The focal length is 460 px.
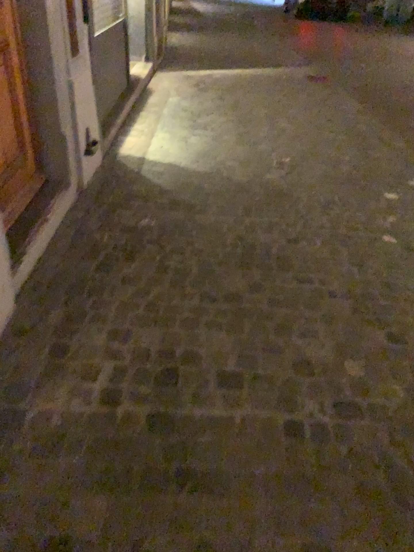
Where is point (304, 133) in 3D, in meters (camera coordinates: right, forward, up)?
(0.99, 4.63, 1.37)

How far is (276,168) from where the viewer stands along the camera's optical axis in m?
3.75

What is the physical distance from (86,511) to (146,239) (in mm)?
1548

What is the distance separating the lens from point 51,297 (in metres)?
2.05

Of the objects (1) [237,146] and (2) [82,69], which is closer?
(2) [82,69]

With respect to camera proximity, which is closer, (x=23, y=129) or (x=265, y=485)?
(x=265, y=485)

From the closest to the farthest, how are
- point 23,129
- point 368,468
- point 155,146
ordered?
point 368,468 → point 23,129 → point 155,146

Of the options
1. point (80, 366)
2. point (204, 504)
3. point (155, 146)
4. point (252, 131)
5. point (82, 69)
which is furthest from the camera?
point (252, 131)

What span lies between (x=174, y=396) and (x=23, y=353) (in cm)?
60

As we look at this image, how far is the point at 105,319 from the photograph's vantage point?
195 cm

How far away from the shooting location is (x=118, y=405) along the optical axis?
1.58 metres

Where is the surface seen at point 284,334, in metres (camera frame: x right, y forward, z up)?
(0.34, 1.98, -0.28)

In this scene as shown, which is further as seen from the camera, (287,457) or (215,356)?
(215,356)

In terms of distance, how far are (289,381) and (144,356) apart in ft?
1.85

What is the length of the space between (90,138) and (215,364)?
2.11 m

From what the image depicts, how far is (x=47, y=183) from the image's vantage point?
2.84 metres

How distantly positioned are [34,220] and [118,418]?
1321 millimetres

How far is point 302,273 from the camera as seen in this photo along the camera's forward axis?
2398 mm

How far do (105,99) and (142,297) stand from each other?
2.11 m

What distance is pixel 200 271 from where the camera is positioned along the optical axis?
2.34 metres

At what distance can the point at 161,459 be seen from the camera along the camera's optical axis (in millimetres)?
1426

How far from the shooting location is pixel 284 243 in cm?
266

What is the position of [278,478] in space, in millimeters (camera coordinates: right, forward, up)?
(219, 1401, -635)
